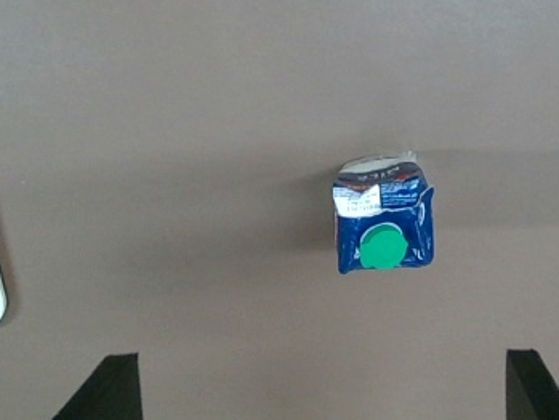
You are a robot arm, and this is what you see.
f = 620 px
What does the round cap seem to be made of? The round cap seems to be made of plastic.
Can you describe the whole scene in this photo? A small blue carton with a green cap sits on a plain greyish-beige surface, right of centre. Two dark gripper fingers show at the bottom corners, and part of a white object peeks in at the left edge.
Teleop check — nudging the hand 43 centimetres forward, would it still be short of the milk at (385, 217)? no
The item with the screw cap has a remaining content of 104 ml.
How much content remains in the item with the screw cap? It has 104 ml of content remaining.
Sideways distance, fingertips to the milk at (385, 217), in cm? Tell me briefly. 2.8 centimetres right.
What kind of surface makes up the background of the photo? A plain, smooth, greyish-beige surface
